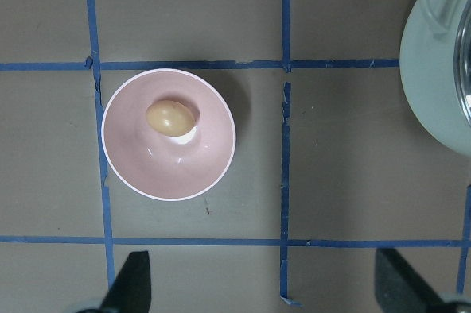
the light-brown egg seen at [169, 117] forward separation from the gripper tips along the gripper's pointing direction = 28.6 cm
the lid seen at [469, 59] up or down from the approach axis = up
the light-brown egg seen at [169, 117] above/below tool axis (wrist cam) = up by 3.9 cm
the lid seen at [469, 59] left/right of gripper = right
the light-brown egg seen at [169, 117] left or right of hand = left
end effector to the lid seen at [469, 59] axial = 17.3 cm
